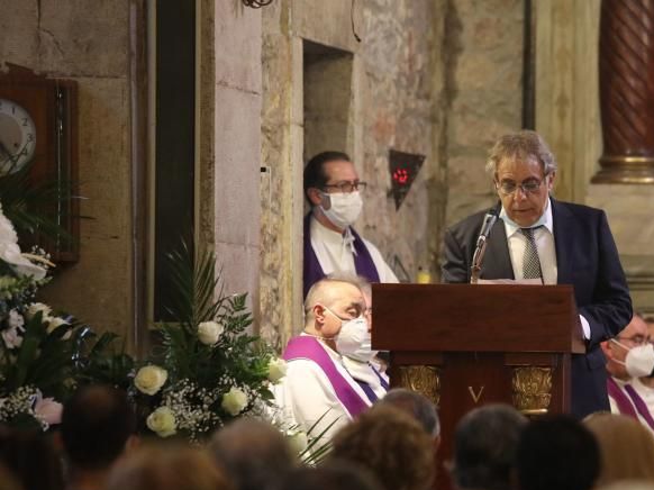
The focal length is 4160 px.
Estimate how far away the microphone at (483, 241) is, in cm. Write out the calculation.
Edges: (493, 209), (471, 283)
True size across the view ≈ 24.8 cm
Size in the image = sqrt((493 - 471)^2 + (283 - 209)^2) = 77 px
Distance from the camera = focal length * true size / size in the image = 4160 * 24.8 / 77 = 1339.8 cm
